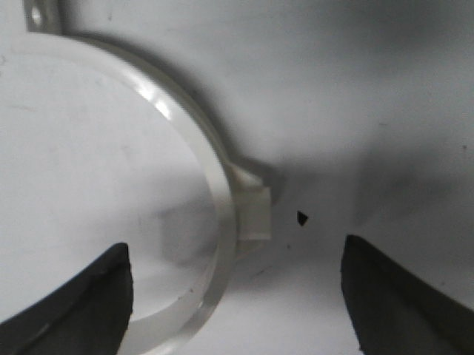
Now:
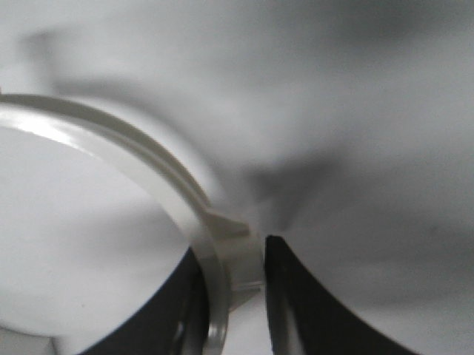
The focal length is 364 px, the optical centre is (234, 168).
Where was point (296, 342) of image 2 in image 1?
on the gripper
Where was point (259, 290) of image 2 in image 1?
on the gripper
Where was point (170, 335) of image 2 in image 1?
on the gripper
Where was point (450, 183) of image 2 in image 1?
out of view
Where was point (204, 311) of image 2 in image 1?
on the gripper
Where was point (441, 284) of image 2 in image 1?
out of view
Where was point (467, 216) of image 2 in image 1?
out of view
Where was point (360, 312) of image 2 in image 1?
out of view
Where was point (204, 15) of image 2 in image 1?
out of view
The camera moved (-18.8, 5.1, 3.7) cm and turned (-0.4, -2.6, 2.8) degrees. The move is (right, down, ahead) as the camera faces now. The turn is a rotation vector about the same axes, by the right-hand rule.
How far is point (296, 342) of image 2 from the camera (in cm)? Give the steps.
Same point in image 1: it moves with the camera, so can't triangulate
Depth: about 6.3 cm
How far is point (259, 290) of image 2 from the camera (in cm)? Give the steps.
Same point in image 1: it moves with the camera, so can't triangulate
Depth: about 9.0 cm
